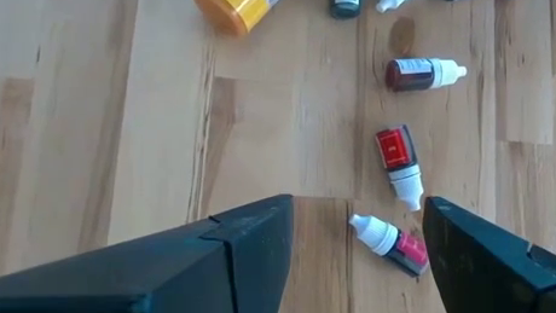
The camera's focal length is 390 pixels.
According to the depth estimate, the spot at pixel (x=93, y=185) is 21.3 cm from the camera.
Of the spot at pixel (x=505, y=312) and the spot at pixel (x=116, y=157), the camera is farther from the spot at pixel (x=116, y=157).
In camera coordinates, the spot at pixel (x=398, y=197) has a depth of 22.6 cm.
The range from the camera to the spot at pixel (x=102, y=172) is 21.4 cm.
